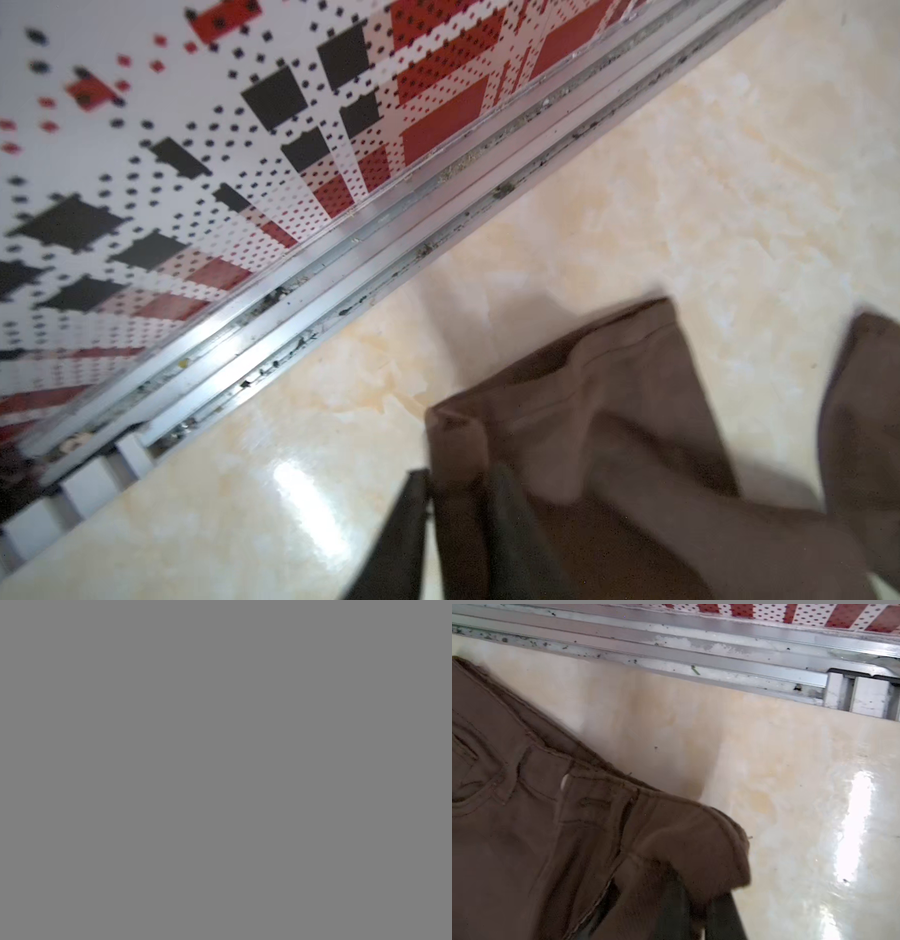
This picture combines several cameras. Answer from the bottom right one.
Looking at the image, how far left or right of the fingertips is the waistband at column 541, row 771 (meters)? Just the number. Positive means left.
+0.118
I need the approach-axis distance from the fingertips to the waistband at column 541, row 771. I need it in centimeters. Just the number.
10.7
